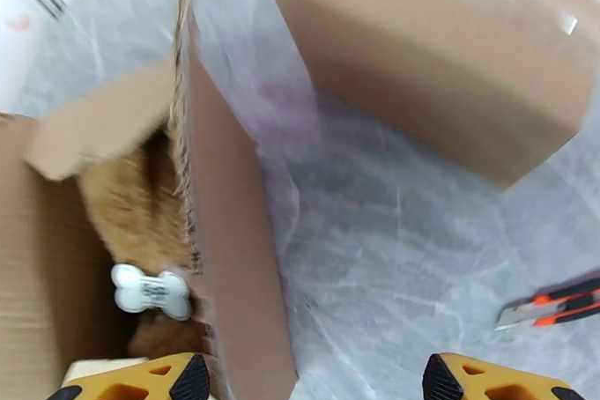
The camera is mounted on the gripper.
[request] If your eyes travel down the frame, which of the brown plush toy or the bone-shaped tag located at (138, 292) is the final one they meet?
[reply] the bone-shaped tag
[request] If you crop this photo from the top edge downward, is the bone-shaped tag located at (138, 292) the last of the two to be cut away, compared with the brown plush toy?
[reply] yes
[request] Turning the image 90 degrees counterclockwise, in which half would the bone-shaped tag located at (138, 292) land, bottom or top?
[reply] bottom
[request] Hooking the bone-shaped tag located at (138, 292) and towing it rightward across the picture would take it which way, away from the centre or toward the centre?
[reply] toward the centre
